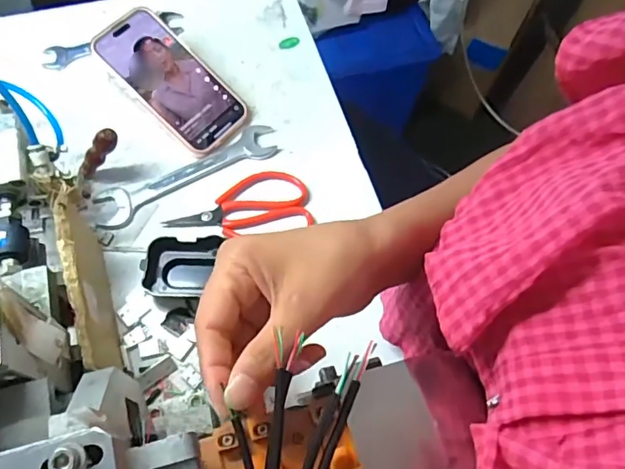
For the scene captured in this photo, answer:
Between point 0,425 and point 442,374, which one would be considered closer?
point 0,425

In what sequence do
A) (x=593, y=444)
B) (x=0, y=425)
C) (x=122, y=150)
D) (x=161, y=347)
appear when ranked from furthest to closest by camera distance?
(x=122, y=150), (x=161, y=347), (x=0, y=425), (x=593, y=444)

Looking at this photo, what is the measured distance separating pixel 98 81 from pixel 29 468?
0.386m

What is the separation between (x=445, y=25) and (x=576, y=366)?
1010 millimetres

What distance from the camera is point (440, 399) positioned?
11.20 inches

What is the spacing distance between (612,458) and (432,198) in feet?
0.556

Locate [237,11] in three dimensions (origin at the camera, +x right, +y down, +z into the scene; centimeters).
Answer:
(-8.5, -25.0, 56.5)

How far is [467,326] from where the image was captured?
9.34 inches

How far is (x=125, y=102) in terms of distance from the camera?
465 millimetres

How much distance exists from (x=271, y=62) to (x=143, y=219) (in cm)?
22.0

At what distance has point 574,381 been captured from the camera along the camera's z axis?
20.9cm

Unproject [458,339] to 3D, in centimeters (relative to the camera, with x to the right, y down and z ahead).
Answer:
(6.8, 4.9, 24.1)

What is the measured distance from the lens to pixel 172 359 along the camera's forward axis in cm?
39.3

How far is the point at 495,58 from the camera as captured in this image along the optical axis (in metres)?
1.114

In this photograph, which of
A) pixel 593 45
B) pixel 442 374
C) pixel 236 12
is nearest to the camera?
pixel 593 45

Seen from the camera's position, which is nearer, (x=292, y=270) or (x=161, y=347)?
(x=292, y=270)

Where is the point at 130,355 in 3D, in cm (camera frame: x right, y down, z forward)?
(-14.5, 9.7, 39.2)

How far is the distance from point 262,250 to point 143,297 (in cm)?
20.8

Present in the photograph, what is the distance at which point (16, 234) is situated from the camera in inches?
12.95

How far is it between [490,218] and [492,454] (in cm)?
11.8

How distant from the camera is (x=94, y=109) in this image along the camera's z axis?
0.469 m

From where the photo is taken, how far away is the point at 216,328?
9.28 inches

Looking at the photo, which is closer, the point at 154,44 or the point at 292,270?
the point at 292,270
